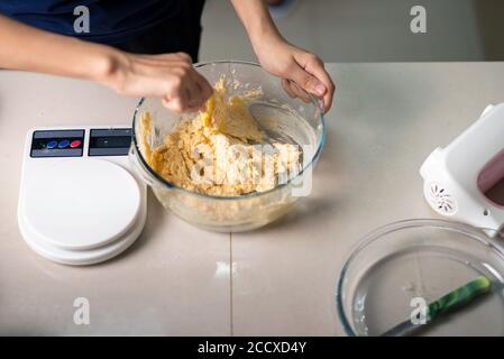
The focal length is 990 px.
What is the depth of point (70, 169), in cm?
129.0
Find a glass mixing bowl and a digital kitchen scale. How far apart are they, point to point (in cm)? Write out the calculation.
Glass mixing bowl: pixel (268, 118), depth ≈ 138.3 cm
Digital kitchen scale: pixel (80, 194), depth ≈ 126.7 cm
Gap in the image plane ≈ 26.6 cm
Depth gap = 138.3 − 126.7 = 11.6 cm
Distance = √(gap in the image plane² + depth gap²) = √(26.6² + 11.6²) = 29.0 cm
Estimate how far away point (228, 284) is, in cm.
123.1
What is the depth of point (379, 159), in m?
1.35
